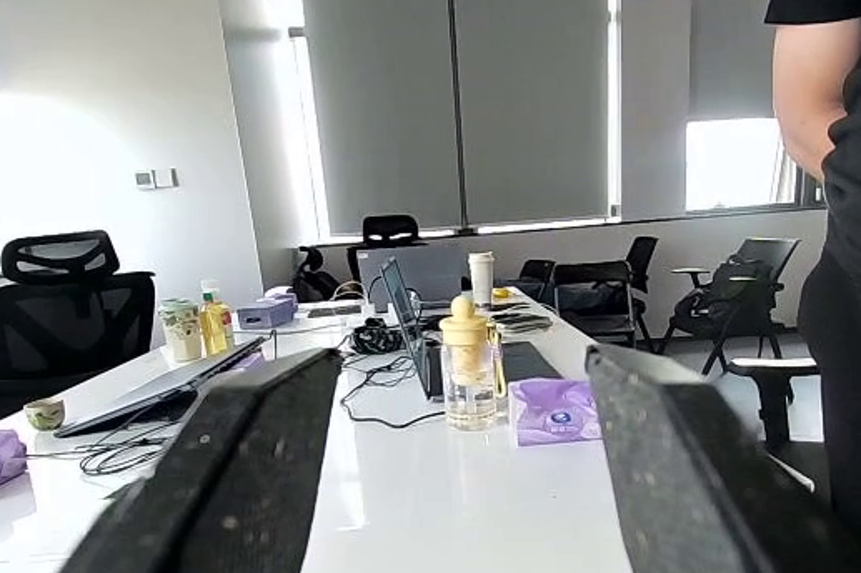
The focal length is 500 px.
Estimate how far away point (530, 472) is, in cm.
58.0
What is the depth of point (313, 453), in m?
0.090
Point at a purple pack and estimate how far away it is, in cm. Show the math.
Position in the image: (550, 410)
Edges: (551, 381), (556, 442)
Size in pixels = sqrt((556 - 551)**2 + (442 - 381)**2) = 61 px
Physical size ~ 7.9 cm
Distance = focal length * physical size / size in pixels = 500 * 7.9 / 61 = 64.8 cm
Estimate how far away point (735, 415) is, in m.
0.068
